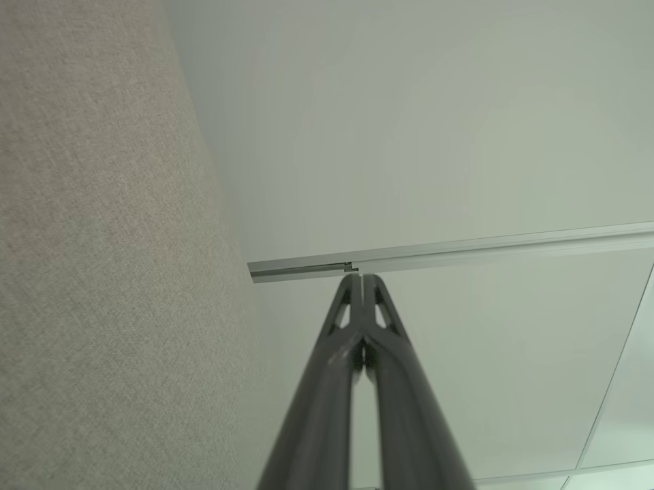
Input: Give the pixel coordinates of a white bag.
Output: not in this picture
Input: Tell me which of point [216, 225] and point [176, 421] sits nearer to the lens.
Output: point [176, 421]
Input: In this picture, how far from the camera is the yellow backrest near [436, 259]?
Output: no yellow backrest visible
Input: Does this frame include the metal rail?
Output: yes
